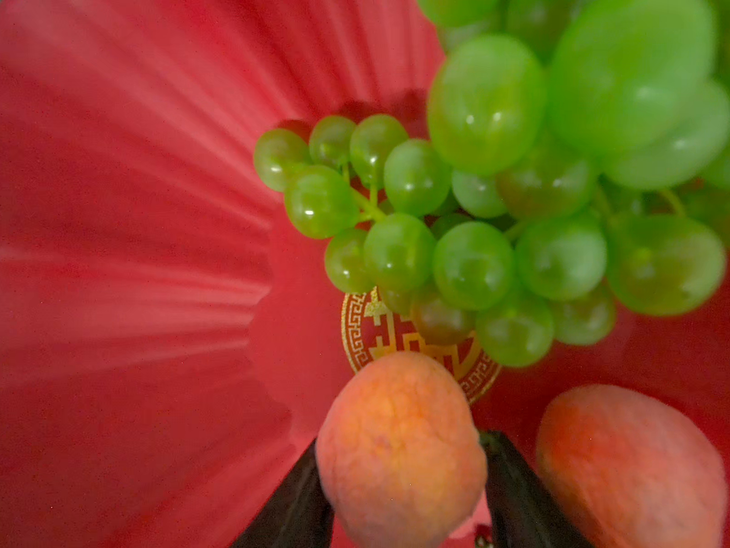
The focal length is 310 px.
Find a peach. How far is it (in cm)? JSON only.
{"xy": [400, 451], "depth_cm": 6.3}
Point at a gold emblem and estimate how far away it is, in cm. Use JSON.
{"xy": [355, 332], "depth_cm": 11.3}
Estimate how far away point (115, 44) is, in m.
0.082
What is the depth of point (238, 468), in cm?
10.8
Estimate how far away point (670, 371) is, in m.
0.091
